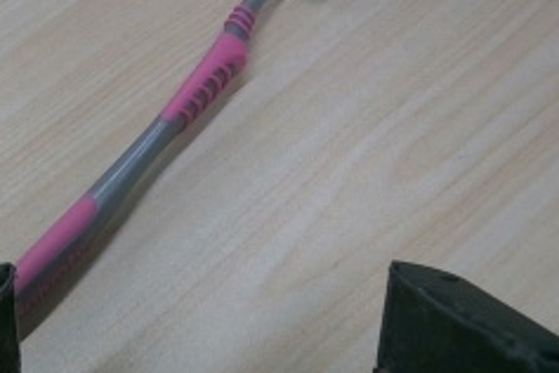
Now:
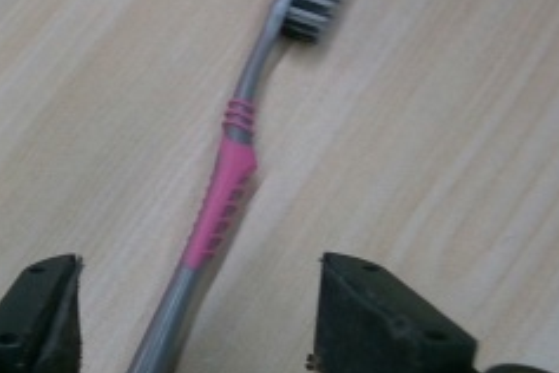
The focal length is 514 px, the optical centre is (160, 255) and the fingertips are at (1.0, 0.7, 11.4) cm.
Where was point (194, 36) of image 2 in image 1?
out of view
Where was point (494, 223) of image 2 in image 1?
[451, 141]
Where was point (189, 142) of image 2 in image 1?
[194, 41]
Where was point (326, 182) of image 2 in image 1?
[305, 89]
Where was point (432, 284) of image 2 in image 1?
[382, 180]
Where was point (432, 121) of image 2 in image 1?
[413, 56]
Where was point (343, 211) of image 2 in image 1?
[315, 114]
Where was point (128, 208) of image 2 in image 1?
[126, 83]
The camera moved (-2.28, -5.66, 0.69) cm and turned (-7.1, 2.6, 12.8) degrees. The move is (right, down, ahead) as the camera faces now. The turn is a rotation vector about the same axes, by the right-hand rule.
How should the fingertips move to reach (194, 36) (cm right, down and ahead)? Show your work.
Match in image 1: out of view, so can't triangulate
Estimated depth: about 16.1 cm
Right of the camera = (x - centre x) * depth / focal length = (194 - 160) * 16.1 / 514 = 1.1 cm
Down from the camera = (y - centre y) * depth / focal length = (36 - 255) * 16.1 / 514 = -6.9 cm
Offset = (right, down, depth) - fingertips = (1.1, -6.9, 16.1) - (1.0, 0.7, 11.4) = (0.1, -7.6, 4.7) cm
Would closing now pinch that exact spot? no
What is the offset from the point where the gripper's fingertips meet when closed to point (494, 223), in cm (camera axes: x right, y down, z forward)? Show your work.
Match in image 1: (451, 141)
Lens distortion: small
Corrected for the turn = (451, 141) rotated by (7.1, -2.6, -12.8) degrees = (393, 15)
Shift in y = 15 - 223 = -208 px
Pixels from centre = 15 - 255 = -240 px
Depth = (focal length * move down - pixels from centre * move ahead) / shift = (514 * (-5.66) - (-240) * 0.69) / (-208) = (-2909.24 - (-165.6)) / (-208) = -2743.64 / (-208) = 13.2 cm
Right of the camera = (x - centre x) * depth / focal length = (494 - 160) * 13.2 / 514 = 8.6 cm
Down from the camera = (y - centre y) * depth / focal length = (223 - 255) * 13.2 / 514 = -0.8 cm
Offset = (right, down, depth) - fingertips = (8.6, -0.8, 13.2) - (1.0, 0.7, 11.4) = (7.6, -1.5, 1.8) cm
Would closing now pinch that exact spot? no
